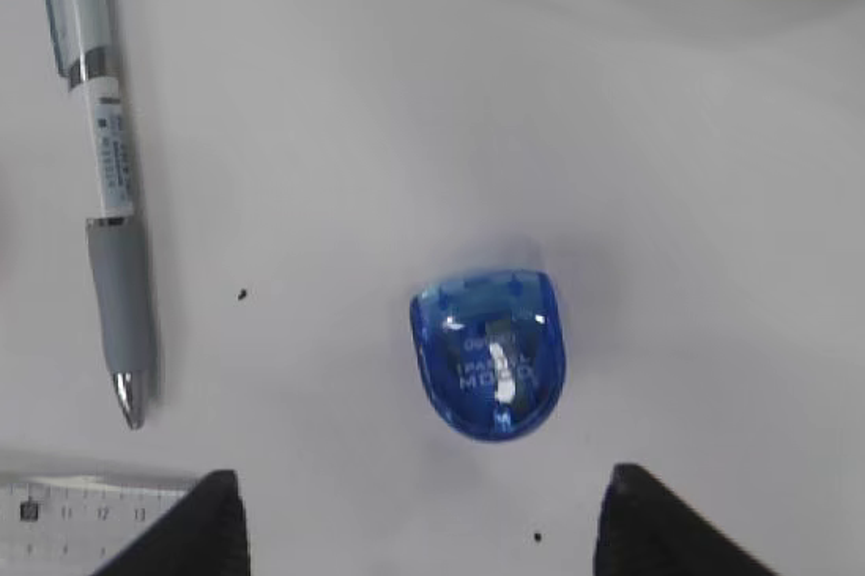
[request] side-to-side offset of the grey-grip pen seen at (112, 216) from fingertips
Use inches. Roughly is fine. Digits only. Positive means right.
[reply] -3
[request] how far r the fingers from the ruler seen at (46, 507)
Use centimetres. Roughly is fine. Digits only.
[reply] 14
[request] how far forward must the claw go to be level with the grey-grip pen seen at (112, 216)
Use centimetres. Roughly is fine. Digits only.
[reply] 9
